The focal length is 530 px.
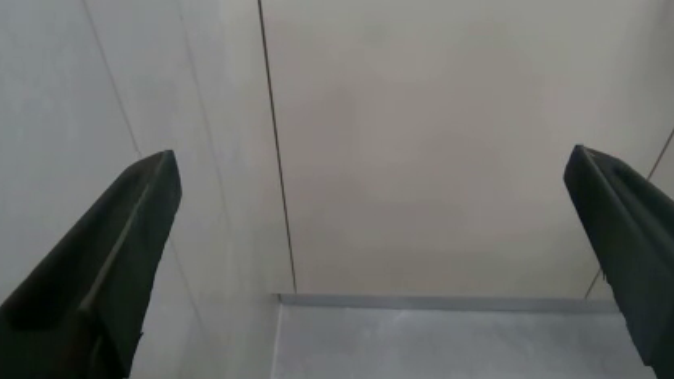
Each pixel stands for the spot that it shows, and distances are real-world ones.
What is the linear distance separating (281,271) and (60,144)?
1.620ft

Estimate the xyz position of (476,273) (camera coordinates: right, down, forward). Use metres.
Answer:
(0.178, 0.107, 0.669)

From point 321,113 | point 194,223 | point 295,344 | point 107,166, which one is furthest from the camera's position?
point 295,344

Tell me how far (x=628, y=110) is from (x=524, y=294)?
1.000 feet

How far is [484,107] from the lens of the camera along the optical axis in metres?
0.499

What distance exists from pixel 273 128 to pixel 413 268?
0.270 meters

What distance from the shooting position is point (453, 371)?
2.405 ft

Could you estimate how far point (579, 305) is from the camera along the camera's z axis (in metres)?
0.773

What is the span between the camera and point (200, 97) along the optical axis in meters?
0.388

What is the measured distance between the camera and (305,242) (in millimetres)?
643

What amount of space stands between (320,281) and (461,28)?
1.275 feet

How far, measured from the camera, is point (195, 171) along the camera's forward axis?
1.226 feet

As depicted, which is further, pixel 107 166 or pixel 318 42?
pixel 318 42

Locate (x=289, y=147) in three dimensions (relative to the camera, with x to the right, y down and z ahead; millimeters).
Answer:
(-50, -43, 544)

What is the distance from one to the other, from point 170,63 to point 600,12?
34.3 centimetres

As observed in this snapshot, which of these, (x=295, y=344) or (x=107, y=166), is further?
(x=295, y=344)

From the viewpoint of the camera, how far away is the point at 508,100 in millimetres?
493

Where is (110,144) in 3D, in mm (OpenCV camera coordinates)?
(-106, -21, 244)

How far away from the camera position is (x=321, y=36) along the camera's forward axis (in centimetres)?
45.7

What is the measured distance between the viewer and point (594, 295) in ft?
2.292

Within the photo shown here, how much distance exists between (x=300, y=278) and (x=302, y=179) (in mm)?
182

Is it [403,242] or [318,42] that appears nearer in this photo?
[318,42]

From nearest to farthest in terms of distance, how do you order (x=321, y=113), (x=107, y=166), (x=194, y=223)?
(x=107, y=166) < (x=194, y=223) < (x=321, y=113)
